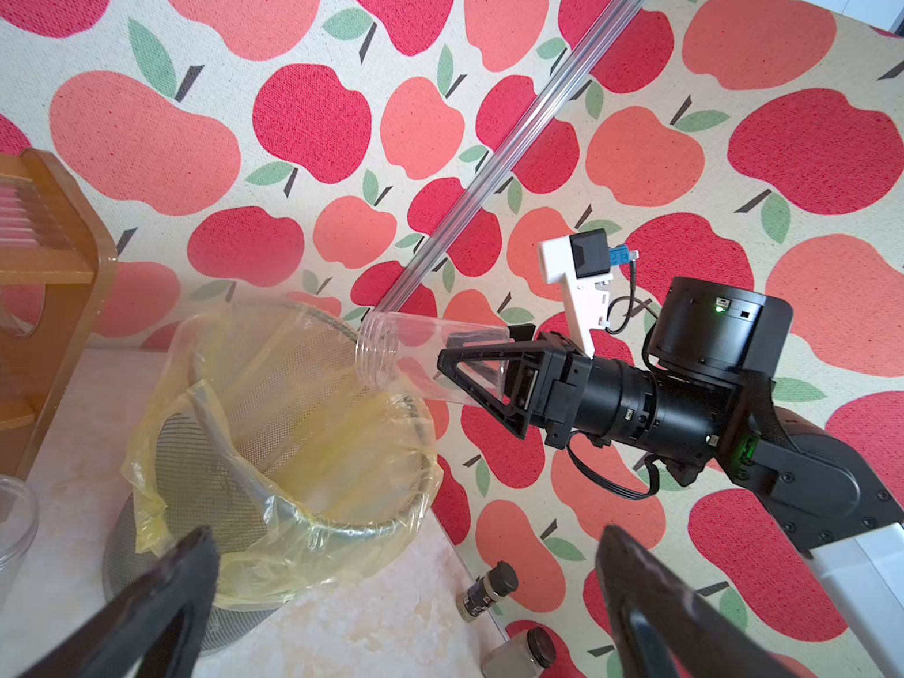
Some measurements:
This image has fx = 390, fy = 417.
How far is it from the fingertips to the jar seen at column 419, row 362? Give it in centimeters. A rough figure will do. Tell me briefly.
Something like 21 cm.
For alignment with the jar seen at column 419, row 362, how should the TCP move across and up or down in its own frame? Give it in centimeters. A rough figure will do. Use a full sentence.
It's 1 cm to the right and 7 cm down in the gripper's frame.
